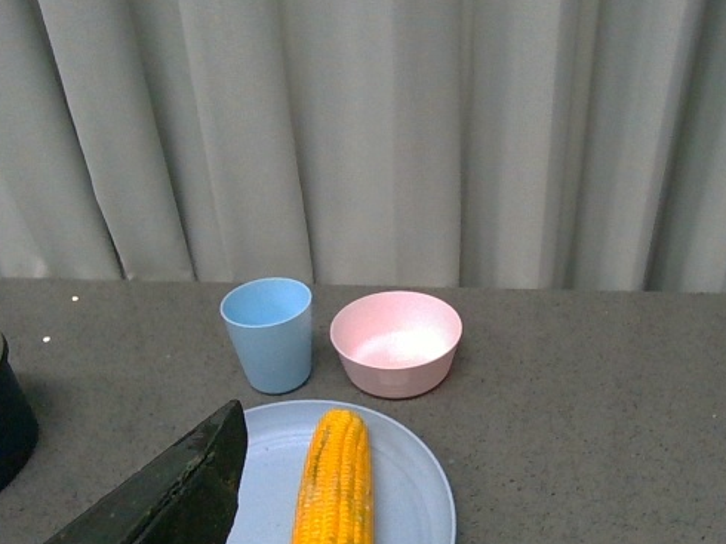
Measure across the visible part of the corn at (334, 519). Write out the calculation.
True span ≈ 4.8 cm
Edge pixels: (295, 517), (372, 522)
Span in pixels = √((372 − 295)² + (522 − 517)²) = 77 px
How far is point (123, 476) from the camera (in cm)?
45.4
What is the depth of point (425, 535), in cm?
38.9
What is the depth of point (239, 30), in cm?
54.3
